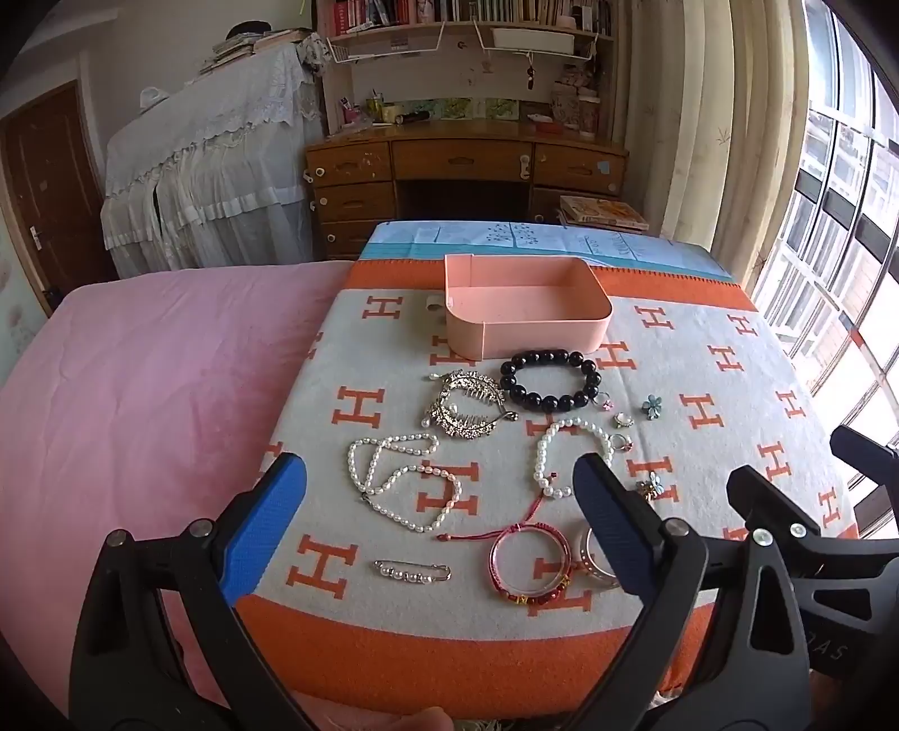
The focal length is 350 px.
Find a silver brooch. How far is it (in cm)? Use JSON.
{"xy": [478, 387], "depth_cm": 32.5}
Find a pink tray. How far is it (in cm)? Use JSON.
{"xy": [507, 305], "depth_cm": 41.1}
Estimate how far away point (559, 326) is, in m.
0.321
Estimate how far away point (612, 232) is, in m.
0.571
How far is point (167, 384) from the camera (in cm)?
51.9
